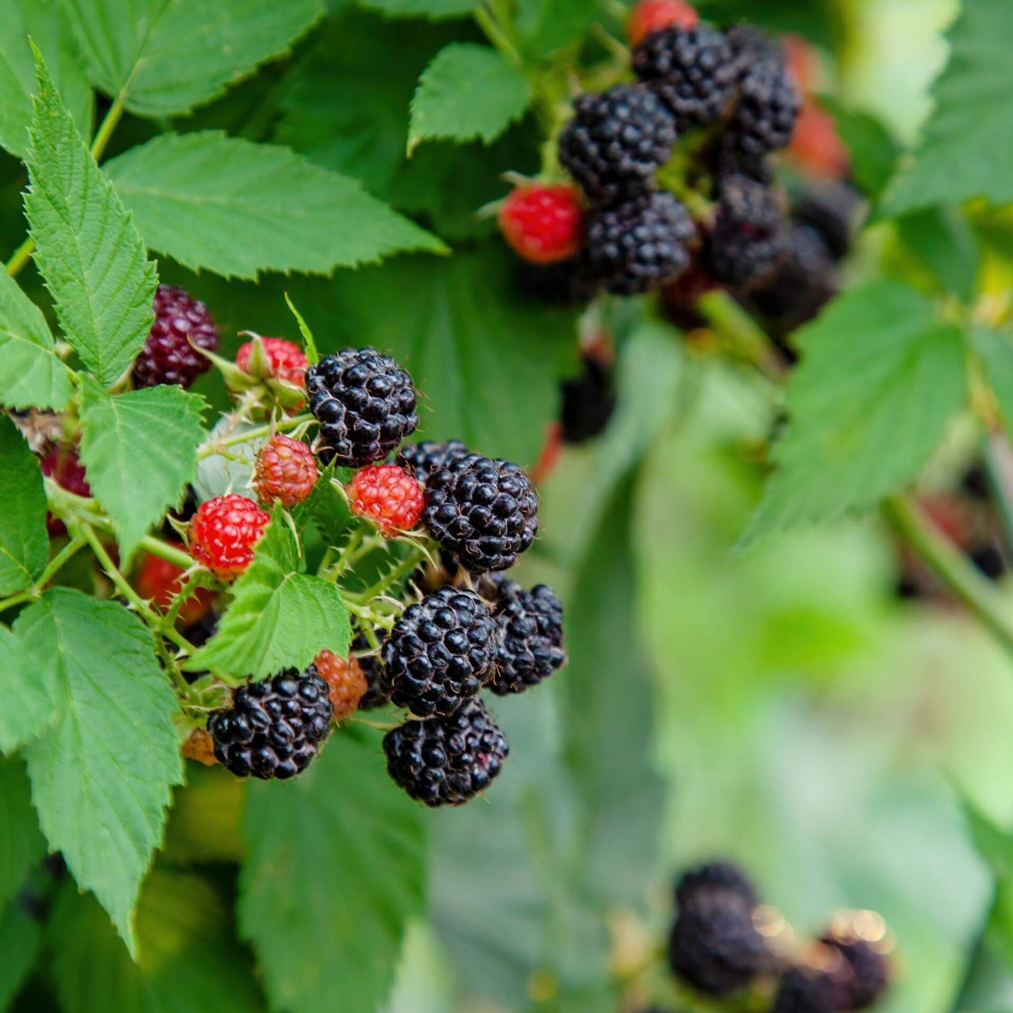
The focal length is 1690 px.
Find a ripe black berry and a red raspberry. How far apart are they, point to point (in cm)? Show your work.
Ripe black berry: pixel (440, 652), depth ≈ 19.6 cm
Red raspberry: pixel (175, 341), depth ≈ 21.7 cm
Offset across the image ≈ 5.2 cm
Depth offset = 21.7 − 19.6 = 2.1 cm
Distance = √(offset across the image² + depth offset²) = √(5.2² + 2.1²) = 5.6 cm
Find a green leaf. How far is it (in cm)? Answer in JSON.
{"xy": [102, 746], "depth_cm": 19.3}
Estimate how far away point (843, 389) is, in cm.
28.5
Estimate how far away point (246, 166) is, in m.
0.233
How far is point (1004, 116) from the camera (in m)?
0.286
